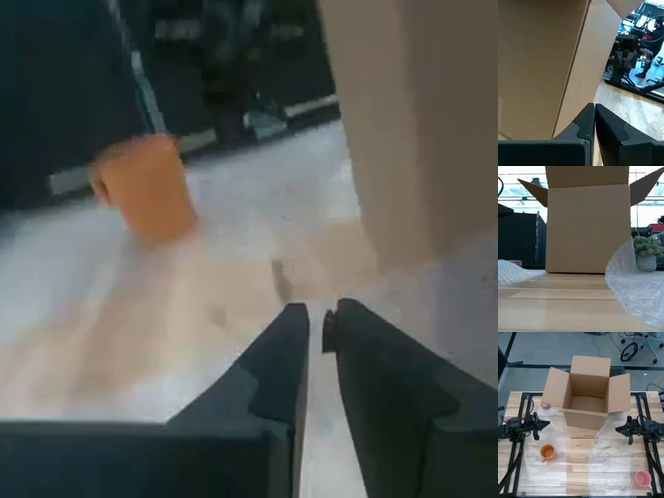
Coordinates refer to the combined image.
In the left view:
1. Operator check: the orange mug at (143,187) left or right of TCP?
left
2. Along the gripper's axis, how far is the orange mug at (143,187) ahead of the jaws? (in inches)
15.1
